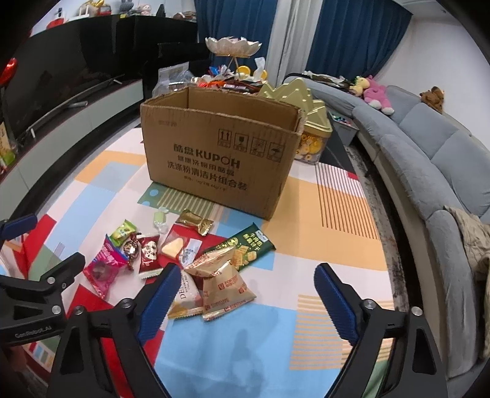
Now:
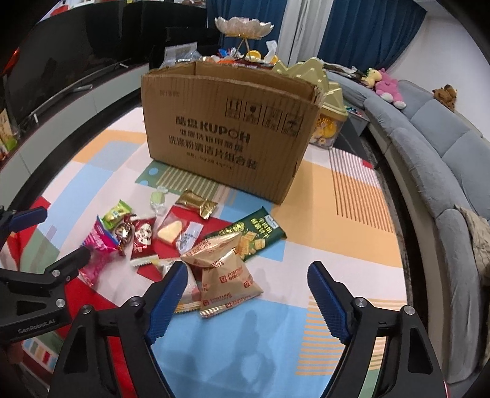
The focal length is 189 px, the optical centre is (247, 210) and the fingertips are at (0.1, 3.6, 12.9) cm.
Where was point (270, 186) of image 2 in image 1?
[260, 204]
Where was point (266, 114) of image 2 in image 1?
[253, 144]
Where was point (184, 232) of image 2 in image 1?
[185, 247]
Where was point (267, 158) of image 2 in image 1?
[256, 181]
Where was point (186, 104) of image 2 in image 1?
[182, 133]
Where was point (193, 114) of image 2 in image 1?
[189, 143]
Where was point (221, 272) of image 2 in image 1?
[219, 280]
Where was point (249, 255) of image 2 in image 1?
[243, 266]
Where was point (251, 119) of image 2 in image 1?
[240, 148]
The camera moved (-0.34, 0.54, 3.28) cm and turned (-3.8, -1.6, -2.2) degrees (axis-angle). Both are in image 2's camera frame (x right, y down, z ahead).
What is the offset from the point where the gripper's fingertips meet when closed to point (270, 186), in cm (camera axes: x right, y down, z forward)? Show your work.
Same point in image 1: (260, 204)
Lens distortion: small
Without the rotation = (260, 204) rotated by (3.8, 1.6, 2.2) degrees = (266, 192)
Shift in y = 192 - 186 = 6 px, too small to triangulate
Depth ~ 24.5 cm
Right of the camera = (x - centre x) * depth / focal length = (270 - 247) * 24.5 / 189 = 3.0 cm
Down from the camera = (y - centre y) * depth / focal length = (186 - 210) * 24.5 / 189 = -3.1 cm
Offset = (right, down, depth) - fingertips = (3.0, -3.1, 24.5) - (0.1, 3.6, 12.9) = (2.9, -6.7, 11.6) cm
Between the fingers? no
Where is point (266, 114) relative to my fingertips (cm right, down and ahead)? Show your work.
Same point in image 1: (253, 144)
Lens distortion: too large to triangulate
Depth ~ 17.4 cm
Right of the camera ~ 1.9 cm
Down from the camera ~ -9.7 cm
Offset = (right, down, depth) - fingertips = (1.9, -9.7, 17.4) - (0.1, 3.6, 12.9) = (1.8, -13.3, 4.5) cm
Between the fingers? no
